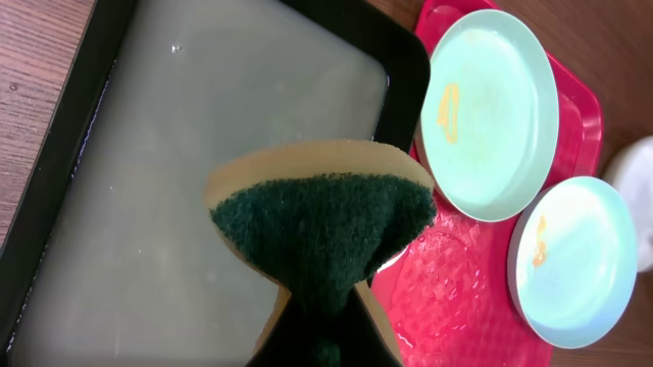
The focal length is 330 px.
The estimated distance from the scouring sponge @ (321, 220) to the point at (556, 132) is 0.364 m.
The estimated distance from the point at (95, 178) to the point at (17, 90) is 0.054 m.
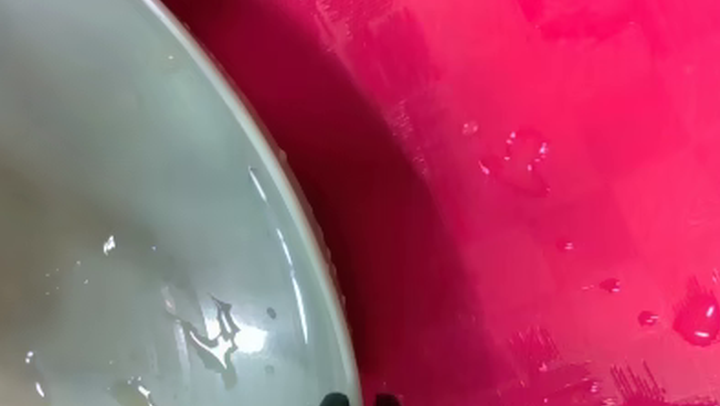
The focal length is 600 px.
The estimated distance from the point at (519, 139) to the wet tray @ (658, 114) is 0.019 m.
The estimated distance from the point at (39, 330) to the point at (424, 127) is 0.090 m.
